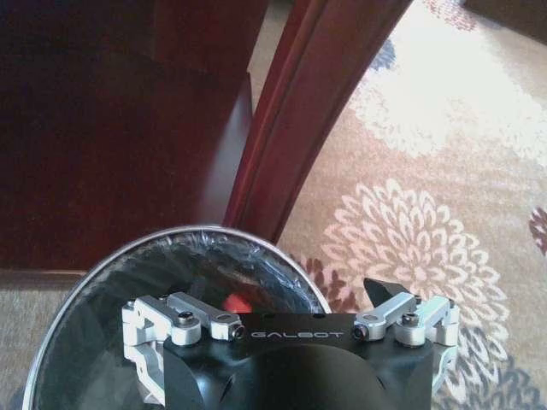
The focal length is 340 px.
Report the depth value at point (505, 166). Roughly is fine.
Around 1.00 metres
Say the depth of point (96, 87). Roughly is fine.
Around 0.57 metres
Would you say point (244, 237) or point (65, 225) is farther from the camera?
Point (65, 225)
I need to know if point (255, 159) is closer than 0.2 metres to the camera. Return a boolean.
False
How far is point (226, 108) from me, looking through this camera? Roughly is fine.
Around 0.65 metres
Please report the distance between the lens and point (344, 154). Roughly is fine.
Around 0.80 metres
need distance point (96, 87) to point (505, 166)
Roughly is fine.
Around 1.09 metres
